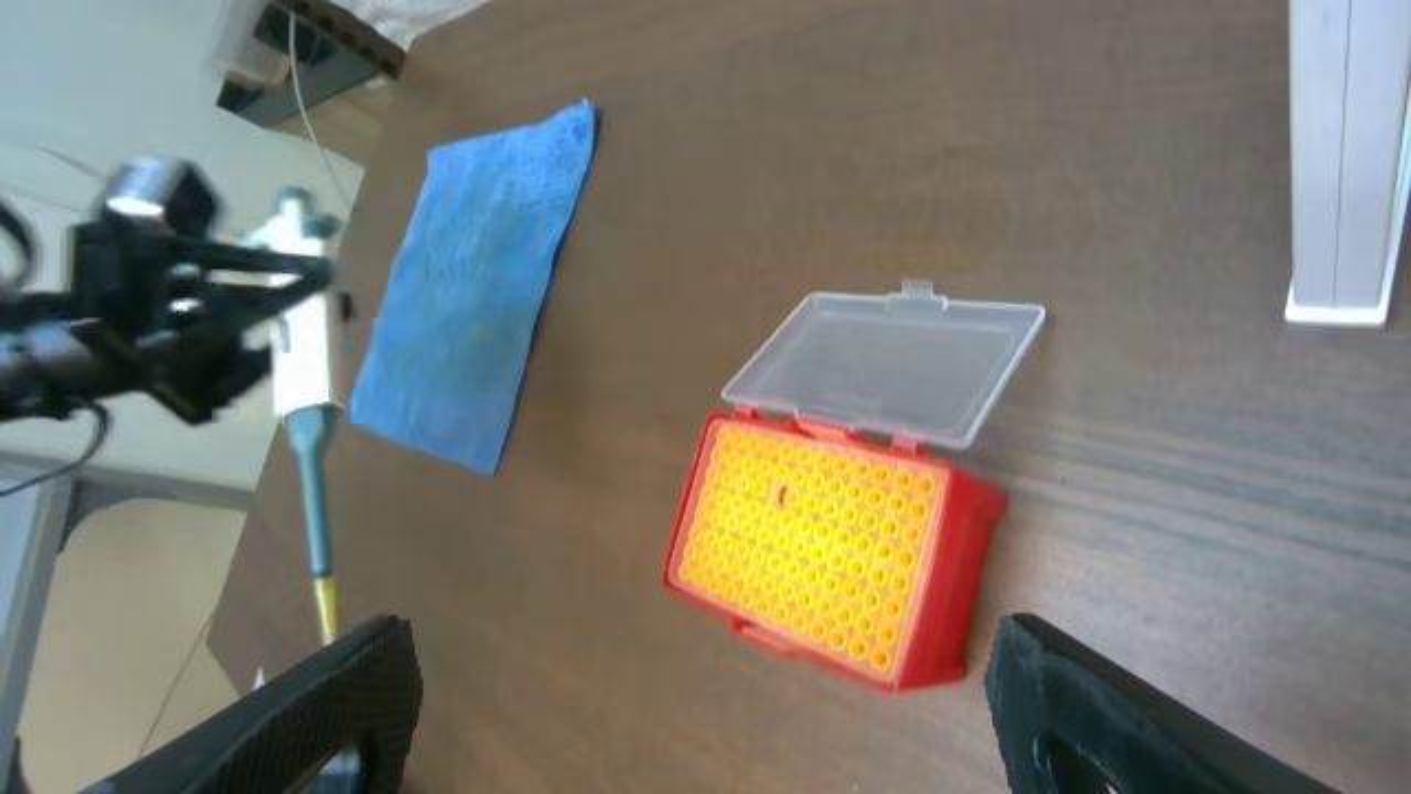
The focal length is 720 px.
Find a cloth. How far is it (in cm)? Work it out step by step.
Pixel: (433, 400)
Edges: (419, 449), (517, 128)
Size in the image = √((517 - 419)² + (449 - 128)²) = 336 px
Actual size ≈ 30.1 cm
Distance = focal length × actual size / size in the image = 720 × 30.1 / 336 = 64.5 cm
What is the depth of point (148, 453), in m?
1.32
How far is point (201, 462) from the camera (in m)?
1.38
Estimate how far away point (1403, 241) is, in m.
0.23
